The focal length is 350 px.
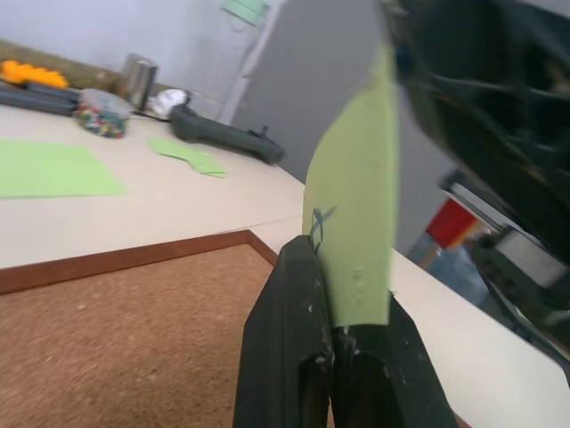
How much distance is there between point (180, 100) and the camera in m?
0.660

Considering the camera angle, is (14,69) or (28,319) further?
(14,69)

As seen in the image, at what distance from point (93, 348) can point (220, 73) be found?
28.10 inches

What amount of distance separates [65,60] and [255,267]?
1.530 ft

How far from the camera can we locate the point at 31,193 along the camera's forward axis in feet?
0.930

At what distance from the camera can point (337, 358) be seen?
0.201 feet

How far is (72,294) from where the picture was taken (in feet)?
0.670

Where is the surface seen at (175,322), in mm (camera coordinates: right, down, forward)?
(-69, 68, 222)

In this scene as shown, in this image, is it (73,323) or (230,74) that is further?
(230,74)

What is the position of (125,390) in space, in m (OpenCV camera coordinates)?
(-0.078, 0.086, 0.171)

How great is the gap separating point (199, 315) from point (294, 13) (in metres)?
0.794

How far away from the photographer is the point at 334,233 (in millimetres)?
74

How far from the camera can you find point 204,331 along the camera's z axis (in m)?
0.226

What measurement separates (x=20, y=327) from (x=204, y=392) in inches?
3.89

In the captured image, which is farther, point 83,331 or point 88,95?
point 88,95

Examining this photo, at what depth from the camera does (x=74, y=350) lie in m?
0.176

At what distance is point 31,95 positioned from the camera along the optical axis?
0.419m
